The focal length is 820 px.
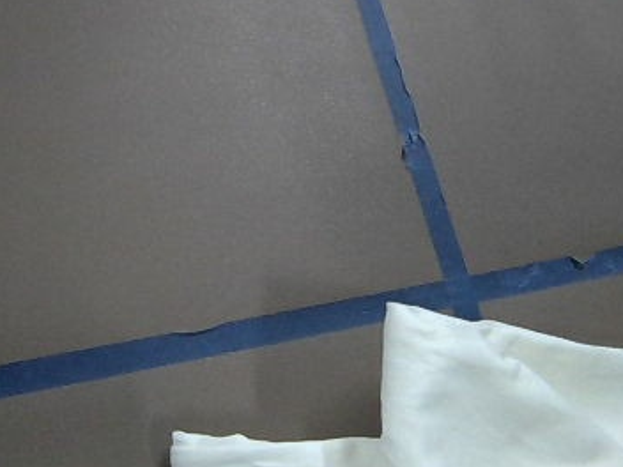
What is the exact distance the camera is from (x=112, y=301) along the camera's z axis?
26.5 centimetres

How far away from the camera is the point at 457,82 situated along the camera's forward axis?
325mm

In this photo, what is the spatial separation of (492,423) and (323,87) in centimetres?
13.2

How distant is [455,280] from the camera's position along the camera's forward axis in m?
0.30

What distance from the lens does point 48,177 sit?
0.893ft

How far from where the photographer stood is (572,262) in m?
0.31

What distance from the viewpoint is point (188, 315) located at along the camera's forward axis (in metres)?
0.27

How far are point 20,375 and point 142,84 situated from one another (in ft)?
0.36

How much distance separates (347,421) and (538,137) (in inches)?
5.32

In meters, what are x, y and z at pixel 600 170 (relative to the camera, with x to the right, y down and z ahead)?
(0.111, -0.025, 0.327)

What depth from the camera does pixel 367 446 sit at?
0.870ft

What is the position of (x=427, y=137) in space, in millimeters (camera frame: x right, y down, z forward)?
(44, -36, 313)

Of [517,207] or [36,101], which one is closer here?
[36,101]

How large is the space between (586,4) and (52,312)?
253 mm

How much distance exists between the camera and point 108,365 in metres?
0.26

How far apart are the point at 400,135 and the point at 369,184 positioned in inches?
0.99

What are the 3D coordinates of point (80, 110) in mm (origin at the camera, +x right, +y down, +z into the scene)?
(-81, -43, 282)

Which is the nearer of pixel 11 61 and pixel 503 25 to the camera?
pixel 11 61

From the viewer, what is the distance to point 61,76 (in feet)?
0.93

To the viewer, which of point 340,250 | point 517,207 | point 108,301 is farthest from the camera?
point 517,207

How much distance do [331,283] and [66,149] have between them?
10.2 centimetres

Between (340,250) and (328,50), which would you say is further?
(328,50)

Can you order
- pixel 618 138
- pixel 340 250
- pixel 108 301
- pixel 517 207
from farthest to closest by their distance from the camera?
pixel 618 138, pixel 517 207, pixel 340 250, pixel 108 301
